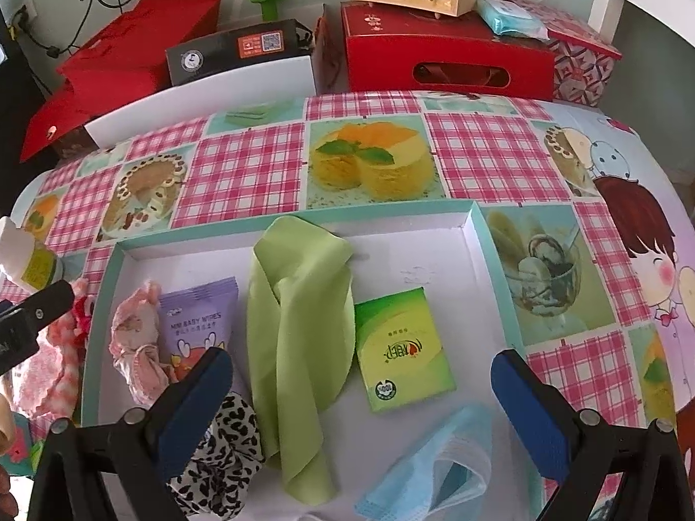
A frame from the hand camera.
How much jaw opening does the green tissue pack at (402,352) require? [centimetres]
5 centimetres
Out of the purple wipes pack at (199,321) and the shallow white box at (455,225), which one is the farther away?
the shallow white box
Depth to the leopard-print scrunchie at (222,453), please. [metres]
0.12 metres
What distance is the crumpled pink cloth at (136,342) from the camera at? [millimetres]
159 millimetres
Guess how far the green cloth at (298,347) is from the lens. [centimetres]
16 centimetres
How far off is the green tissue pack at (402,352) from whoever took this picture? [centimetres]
16 centimetres
